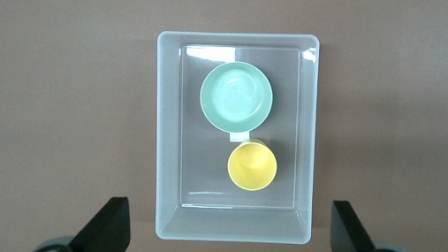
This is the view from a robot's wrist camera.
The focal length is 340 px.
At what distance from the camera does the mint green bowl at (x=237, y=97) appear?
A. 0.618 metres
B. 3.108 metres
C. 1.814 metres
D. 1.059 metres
A
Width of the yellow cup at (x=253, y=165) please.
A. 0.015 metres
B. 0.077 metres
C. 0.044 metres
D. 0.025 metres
B
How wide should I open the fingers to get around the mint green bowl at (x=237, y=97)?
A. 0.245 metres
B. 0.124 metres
B
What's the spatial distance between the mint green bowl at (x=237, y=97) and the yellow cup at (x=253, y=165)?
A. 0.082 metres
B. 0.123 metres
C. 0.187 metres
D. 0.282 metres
B
